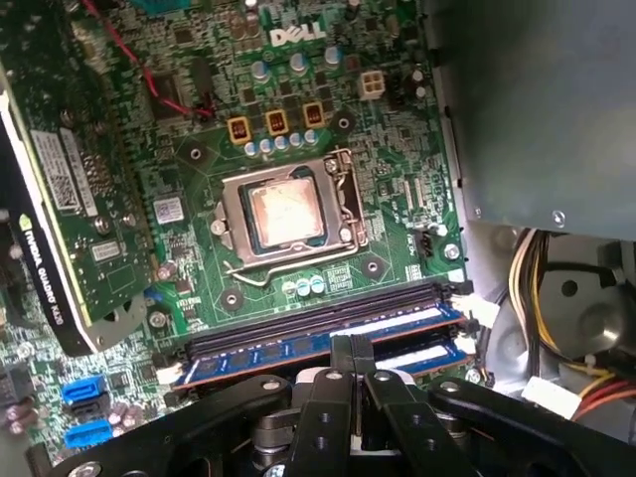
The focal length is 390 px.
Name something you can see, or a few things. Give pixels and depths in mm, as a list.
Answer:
- graphics card (60, 220): 124 mm

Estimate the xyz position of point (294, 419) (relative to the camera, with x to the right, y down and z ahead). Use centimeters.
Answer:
(-0.7, 5.0, 11.1)

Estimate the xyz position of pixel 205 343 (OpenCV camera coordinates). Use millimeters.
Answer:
(-58, 51, 199)

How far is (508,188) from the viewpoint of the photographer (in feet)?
0.56

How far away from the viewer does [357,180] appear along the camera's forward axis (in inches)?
7.88

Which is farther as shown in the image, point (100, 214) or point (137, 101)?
point (137, 101)

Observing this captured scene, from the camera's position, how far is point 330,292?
0.677 ft

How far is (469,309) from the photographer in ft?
0.65

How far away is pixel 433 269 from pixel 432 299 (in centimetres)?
1.6

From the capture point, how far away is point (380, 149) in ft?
0.66

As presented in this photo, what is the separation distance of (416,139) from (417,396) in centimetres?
13.3

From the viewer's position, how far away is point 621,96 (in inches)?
4.20

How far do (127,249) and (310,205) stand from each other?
0.09 metres

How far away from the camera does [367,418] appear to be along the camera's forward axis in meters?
0.12

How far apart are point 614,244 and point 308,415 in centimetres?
22.5

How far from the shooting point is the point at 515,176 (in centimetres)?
16.4

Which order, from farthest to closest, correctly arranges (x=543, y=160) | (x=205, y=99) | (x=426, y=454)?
(x=205, y=99) → (x=543, y=160) → (x=426, y=454)
